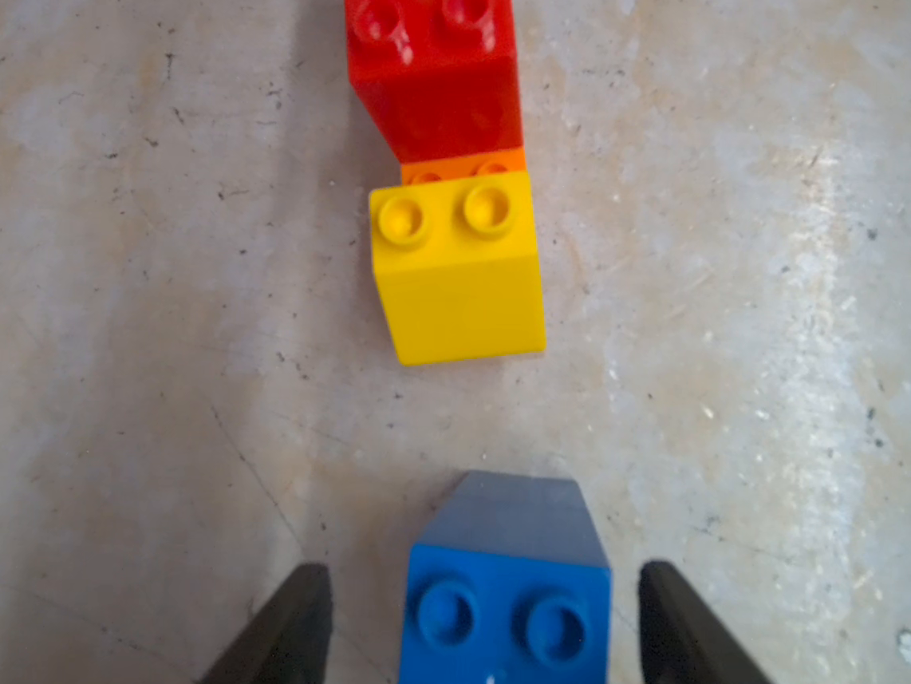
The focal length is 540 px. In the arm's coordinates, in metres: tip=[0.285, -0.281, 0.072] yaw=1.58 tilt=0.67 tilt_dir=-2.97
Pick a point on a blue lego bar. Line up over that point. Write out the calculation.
Blue lego bar: at (499, 658)
Going straight down, the gripper lands at: (479, 590)
Error right in the picture ~ 0.005 m
Error up in the picture ~ -0.002 m
Picture right, in the arm's axes = (cos(yaw), sin(yaw)) = (cos(1.58), sin(1.58)) = (-0.009, 1.000)
Picture up, in the arm's axes = (-sin(yaw), cos(yaw)) = (-1.000, -0.009)
Move = error right * picture right + error up * picture up = 0.005 * (-0.009, 1.000) + (-0.002) * (-1.000, -0.009) = (0.002, 0.005) m
Target = tip + move = (0.285, -0.281) + (0.002, 0.005) = (0.287, -0.276) m
Distance to move = sqrt(0.002**2 + 0.005**2) = 0.005 m
Lined up already (within 0.02 m)? 0.005 < 0.02, so yes
